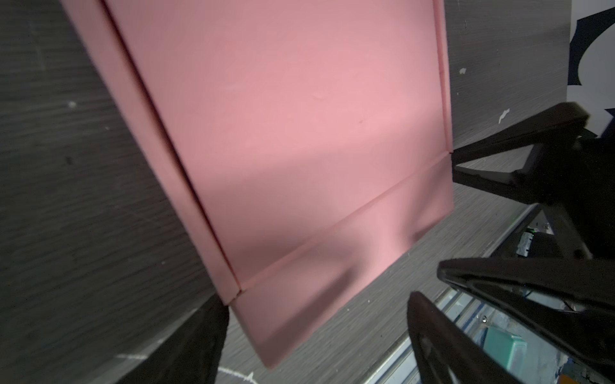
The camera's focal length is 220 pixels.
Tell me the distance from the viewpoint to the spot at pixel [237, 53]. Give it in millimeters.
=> It's roughly 69 mm from the lens.
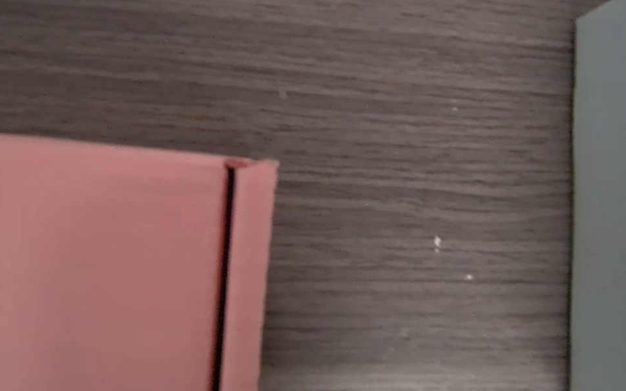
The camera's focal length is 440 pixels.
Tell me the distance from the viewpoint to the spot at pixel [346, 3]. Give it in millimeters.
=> It's roughly 113 mm from the lens.
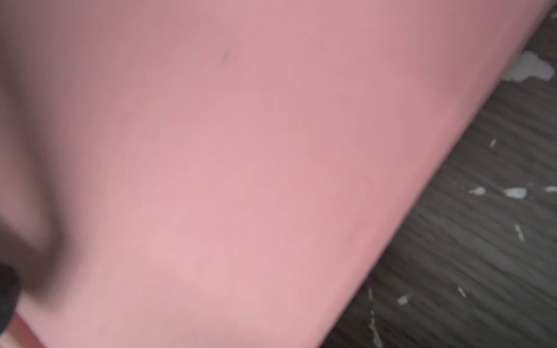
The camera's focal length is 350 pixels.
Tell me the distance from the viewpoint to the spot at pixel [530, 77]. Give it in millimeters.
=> It's roughly 78 mm from the lens.
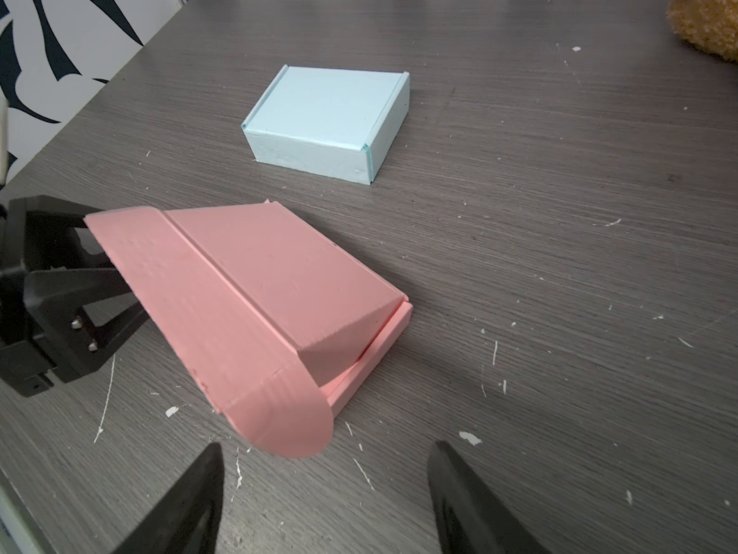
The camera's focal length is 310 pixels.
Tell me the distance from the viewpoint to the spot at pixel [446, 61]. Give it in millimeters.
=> It's roughly 385 mm from the lens.
